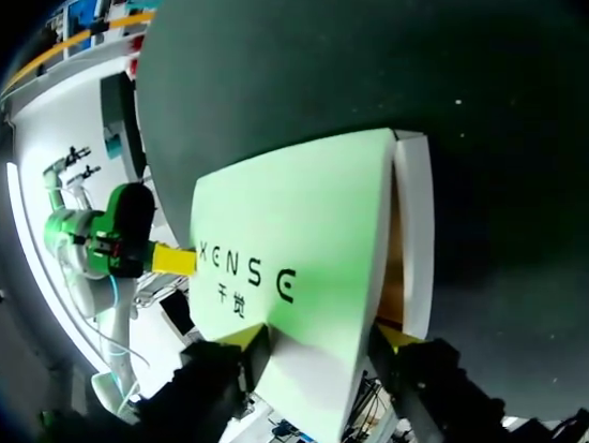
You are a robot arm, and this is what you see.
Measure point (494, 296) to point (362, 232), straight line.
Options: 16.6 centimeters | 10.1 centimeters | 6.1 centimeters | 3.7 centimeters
10.1 centimeters
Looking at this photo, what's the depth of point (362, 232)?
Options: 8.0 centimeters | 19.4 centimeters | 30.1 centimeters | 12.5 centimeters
8.0 centimeters
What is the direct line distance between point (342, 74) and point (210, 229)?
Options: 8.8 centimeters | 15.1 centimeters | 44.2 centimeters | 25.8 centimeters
15.1 centimeters
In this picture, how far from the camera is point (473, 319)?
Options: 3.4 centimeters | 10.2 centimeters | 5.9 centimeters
10.2 centimeters
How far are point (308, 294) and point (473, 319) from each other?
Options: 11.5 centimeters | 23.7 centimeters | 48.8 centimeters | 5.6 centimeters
11.5 centimeters
